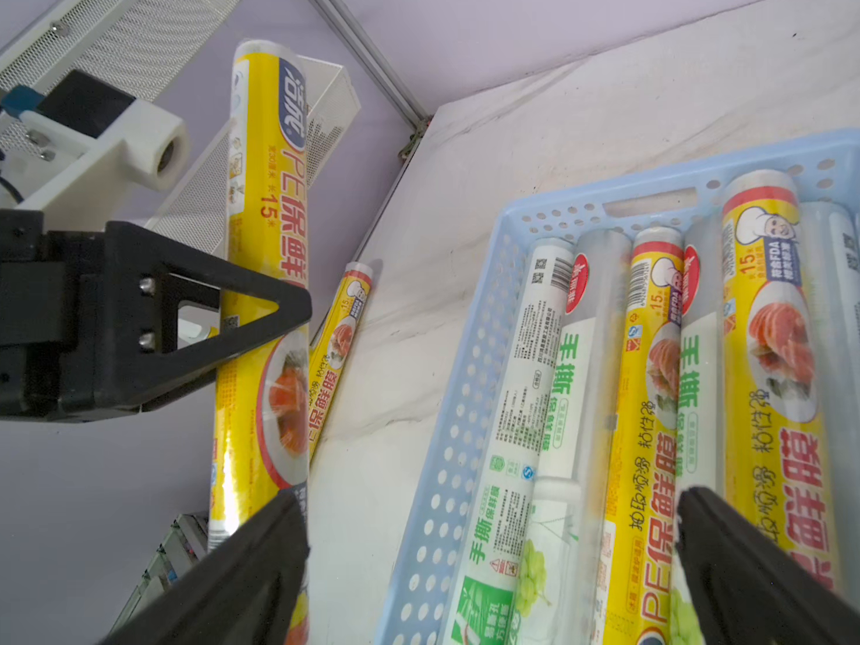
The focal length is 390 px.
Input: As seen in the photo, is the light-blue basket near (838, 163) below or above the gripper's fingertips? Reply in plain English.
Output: The light-blue basket near (838, 163) appears above the gripper's fingertips in the photo.
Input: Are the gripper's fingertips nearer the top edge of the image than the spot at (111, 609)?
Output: Yes.
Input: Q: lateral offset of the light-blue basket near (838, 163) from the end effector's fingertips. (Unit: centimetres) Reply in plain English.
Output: To line the gripper up with the light-blue basket near (838, 163), it needs to move 20.6 centimetres right.
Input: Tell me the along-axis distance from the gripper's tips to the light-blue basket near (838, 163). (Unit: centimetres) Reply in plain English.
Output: Looking down the gripper's axis, the fingertips are behind the light-blue basket near (838, 163) by 17.7 centimetres.
